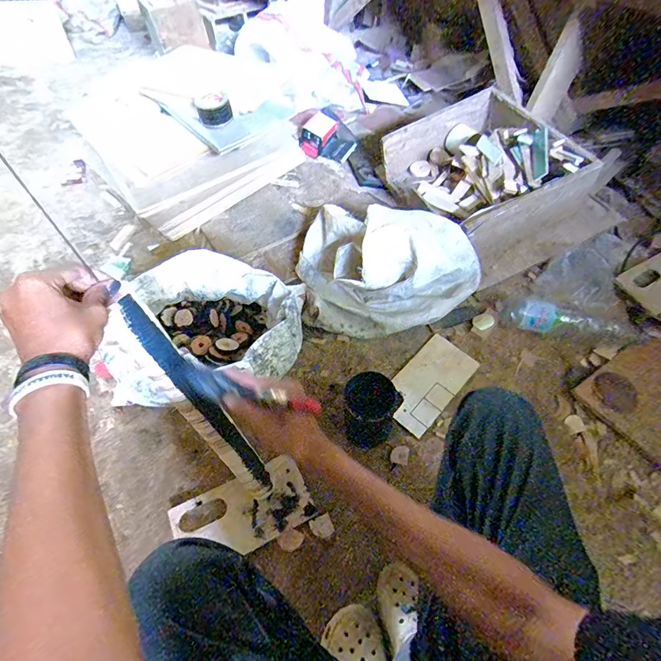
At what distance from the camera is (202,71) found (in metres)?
1.48

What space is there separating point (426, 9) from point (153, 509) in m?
2.04

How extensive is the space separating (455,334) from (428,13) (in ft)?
4.91

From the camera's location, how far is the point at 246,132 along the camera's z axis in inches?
45.08

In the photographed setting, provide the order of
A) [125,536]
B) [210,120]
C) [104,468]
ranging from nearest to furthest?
1. [125,536]
2. [104,468]
3. [210,120]

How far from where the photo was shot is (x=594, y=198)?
1015 mm

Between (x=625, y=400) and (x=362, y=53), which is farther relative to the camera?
(x=362, y=53)

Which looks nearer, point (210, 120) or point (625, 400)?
point (625, 400)

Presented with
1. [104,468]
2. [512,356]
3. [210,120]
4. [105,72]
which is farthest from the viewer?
[105,72]

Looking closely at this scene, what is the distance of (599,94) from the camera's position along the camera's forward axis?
1138 mm

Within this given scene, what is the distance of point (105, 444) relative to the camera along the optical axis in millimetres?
746

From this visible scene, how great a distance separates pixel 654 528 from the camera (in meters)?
0.70

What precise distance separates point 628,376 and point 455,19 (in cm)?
142.7

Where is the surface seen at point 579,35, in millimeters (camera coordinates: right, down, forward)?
(653, -775, 966)

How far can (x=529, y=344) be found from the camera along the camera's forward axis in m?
0.92

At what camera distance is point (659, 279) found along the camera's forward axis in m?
0.94

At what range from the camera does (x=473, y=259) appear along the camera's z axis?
2.947ft

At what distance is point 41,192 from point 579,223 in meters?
1.59

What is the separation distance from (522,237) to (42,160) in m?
1.54

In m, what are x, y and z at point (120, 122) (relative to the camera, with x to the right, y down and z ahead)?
(-0.707, -0.700, 1.240)

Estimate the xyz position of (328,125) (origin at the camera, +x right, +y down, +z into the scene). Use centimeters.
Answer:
(-0.9, -74.6, 133.8)

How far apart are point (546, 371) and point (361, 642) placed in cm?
69.9

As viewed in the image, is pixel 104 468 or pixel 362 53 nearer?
pixel 104 468
